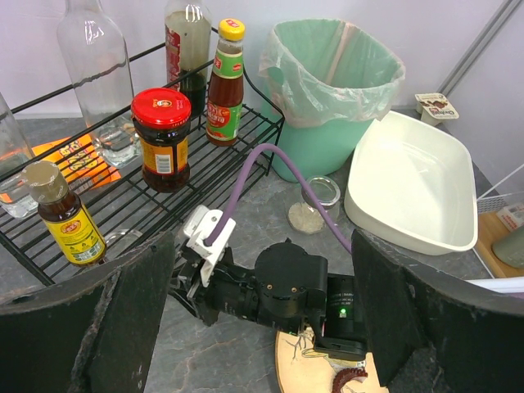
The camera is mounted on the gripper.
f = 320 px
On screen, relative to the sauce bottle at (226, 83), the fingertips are lower.
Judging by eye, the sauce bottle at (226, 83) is 44.3 cm from the camera.
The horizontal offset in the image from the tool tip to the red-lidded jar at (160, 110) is 11.6 cm left.
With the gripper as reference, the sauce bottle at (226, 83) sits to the left.
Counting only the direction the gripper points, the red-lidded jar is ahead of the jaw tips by 22.8 cm.
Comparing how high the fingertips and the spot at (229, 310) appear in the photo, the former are higher.
